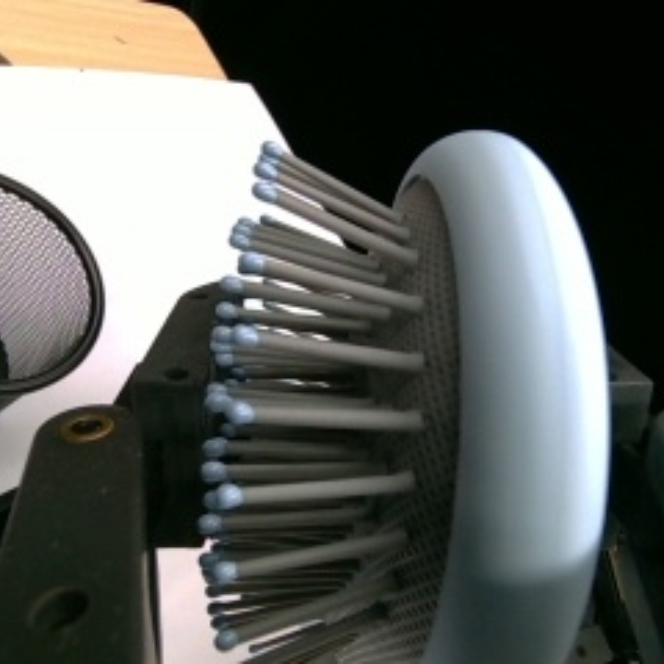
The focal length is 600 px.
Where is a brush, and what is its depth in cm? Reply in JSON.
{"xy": [408, 449], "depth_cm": 8.1}
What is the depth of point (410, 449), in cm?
8.0
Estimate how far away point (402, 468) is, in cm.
8.1
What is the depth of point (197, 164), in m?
0.469
